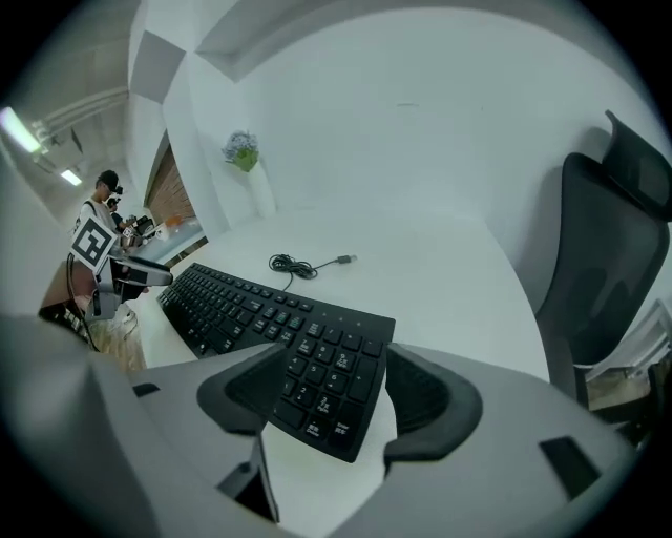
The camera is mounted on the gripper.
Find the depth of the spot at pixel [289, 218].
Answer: It's 0.48 m away.
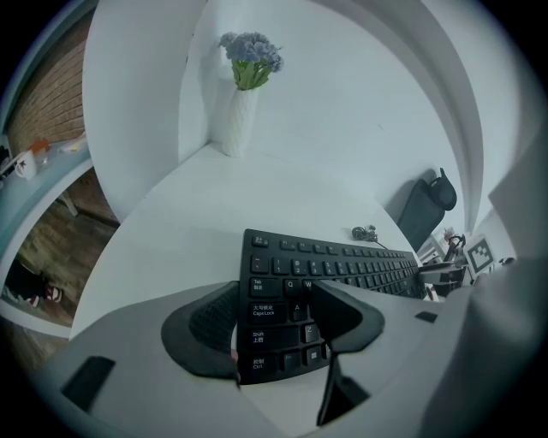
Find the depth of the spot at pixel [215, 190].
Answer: It's 0.21 m away.
